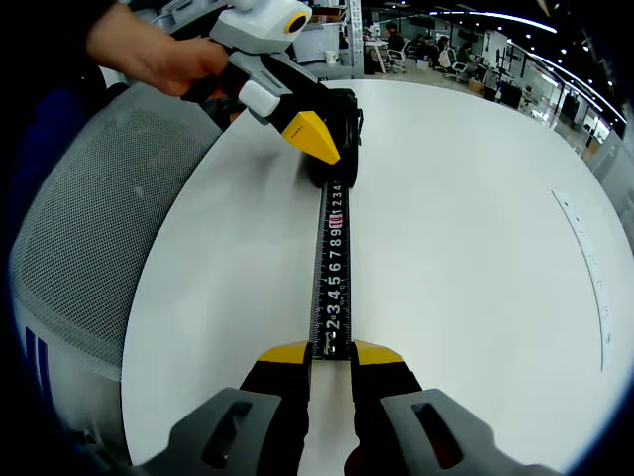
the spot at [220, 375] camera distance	12.0 cm
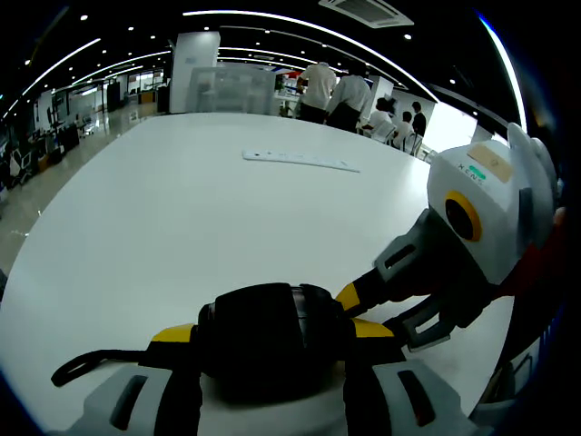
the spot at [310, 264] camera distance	20.5 cm
